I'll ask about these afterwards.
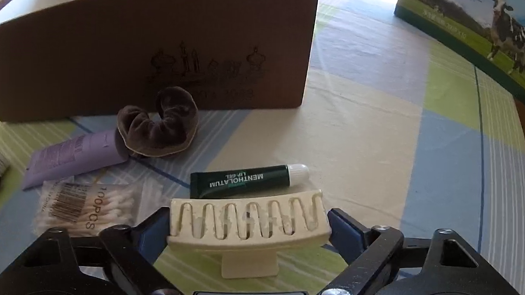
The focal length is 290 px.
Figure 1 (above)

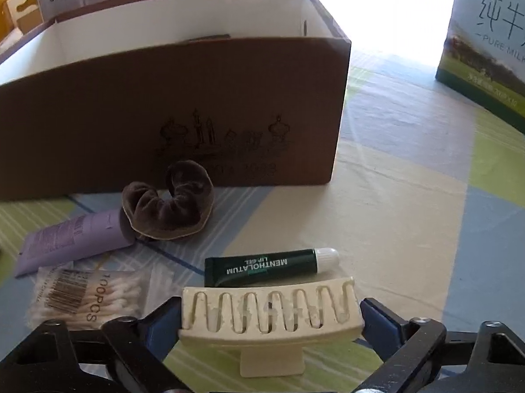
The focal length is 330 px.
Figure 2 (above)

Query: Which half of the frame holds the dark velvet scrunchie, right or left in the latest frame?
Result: left
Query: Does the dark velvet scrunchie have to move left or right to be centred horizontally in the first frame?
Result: right
